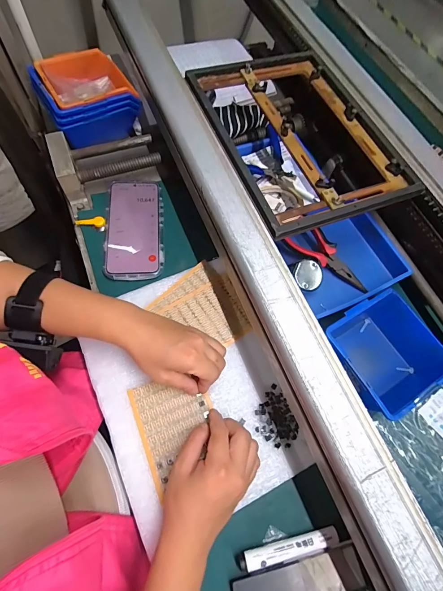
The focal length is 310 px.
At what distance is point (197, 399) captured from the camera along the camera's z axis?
1.214 ft

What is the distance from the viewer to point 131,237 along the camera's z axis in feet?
1.49

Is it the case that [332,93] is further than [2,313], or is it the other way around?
[332,93]

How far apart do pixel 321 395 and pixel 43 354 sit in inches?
11.27

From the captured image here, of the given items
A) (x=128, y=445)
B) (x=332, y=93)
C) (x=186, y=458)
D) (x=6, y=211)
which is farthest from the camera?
(x=6, y=211)

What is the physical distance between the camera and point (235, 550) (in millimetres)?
323

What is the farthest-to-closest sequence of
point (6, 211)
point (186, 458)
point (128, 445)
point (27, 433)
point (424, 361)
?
point (6, 211) > point (424, 361) > point (128, 445) > point (186, 458) > point (27, 433)

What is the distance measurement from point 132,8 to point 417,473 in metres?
0.78

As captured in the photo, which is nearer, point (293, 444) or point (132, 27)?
point (293, 444)

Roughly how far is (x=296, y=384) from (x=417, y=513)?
134mm

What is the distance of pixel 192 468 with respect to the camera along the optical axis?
0.985 feet

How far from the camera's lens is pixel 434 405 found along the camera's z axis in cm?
39.9

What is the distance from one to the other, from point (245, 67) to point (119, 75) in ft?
0.74

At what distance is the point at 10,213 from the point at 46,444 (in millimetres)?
846

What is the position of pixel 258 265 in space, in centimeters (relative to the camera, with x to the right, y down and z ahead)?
(3.9, -3.2, 32.9)

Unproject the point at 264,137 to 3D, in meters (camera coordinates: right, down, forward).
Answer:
(0.073, -0.268, 0.531)

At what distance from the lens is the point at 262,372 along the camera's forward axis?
0.39m

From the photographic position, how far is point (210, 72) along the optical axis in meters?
0.46

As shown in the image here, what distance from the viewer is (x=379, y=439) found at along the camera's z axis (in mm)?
276

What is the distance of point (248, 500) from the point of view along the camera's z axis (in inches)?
13.22

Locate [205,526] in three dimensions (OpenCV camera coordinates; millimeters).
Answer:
(-14, 209, 283)

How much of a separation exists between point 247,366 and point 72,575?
0.813 feet
